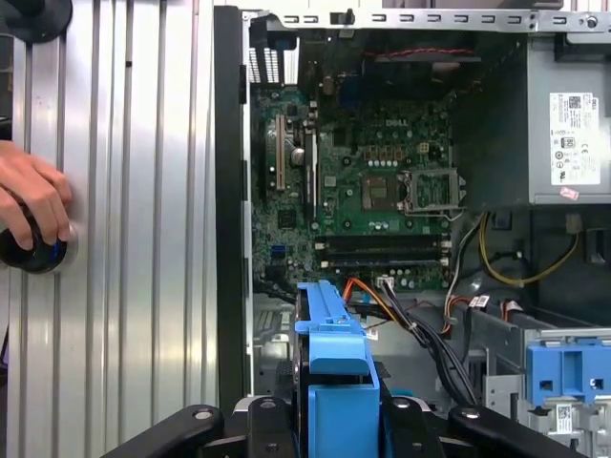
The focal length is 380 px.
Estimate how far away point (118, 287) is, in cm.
46.2
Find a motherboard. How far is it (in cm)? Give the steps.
Position in the image: (357, 196)
Opposite edges: (351, 275), (358, 104)
Span in the image = sqrt((358 - 351)^2 + (275 - 104)^2) = 171 px
Physical span: about 20.4 cm
Distance from the camera = focal length * physical span / span in the image = 380 * 20.4 / 171 = 45.3 cm
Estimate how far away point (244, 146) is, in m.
0.297
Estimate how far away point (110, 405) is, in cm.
46.1
